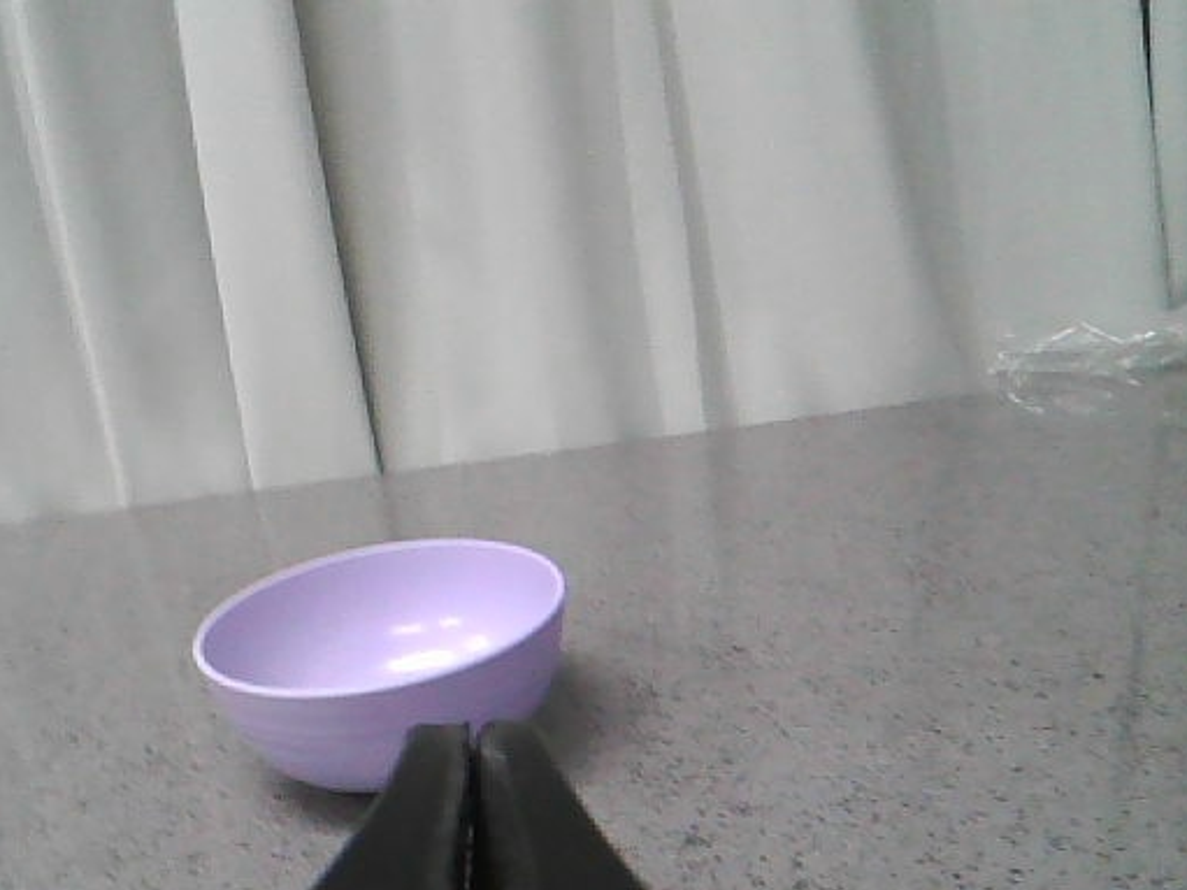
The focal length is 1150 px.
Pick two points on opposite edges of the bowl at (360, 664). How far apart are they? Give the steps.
True span ≈ 12.8 cm
Endpoints: (234, 726), (556, 570)
Span in the image = √((556 - 234)² + (726 - 570)²) = 358 px
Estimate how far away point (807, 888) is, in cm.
32.2
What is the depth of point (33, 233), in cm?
81.3
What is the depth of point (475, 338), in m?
0.82
